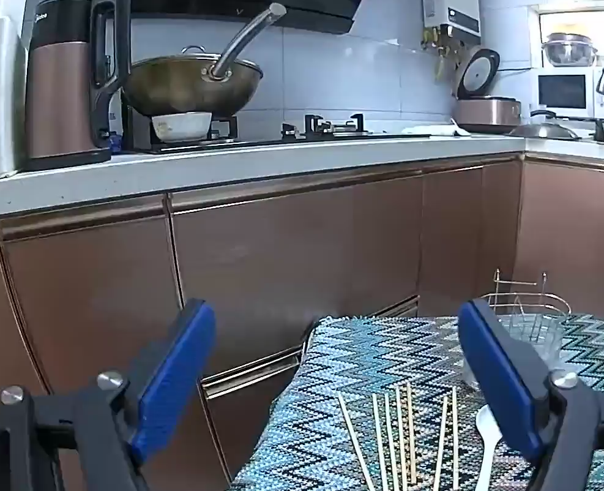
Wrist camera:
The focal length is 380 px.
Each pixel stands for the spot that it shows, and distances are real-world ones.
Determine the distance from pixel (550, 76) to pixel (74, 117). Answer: about 185.8 centimeters
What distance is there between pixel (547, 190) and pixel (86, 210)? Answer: about 130.4 centimeters
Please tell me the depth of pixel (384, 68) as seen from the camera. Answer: about 140.8 centimeters
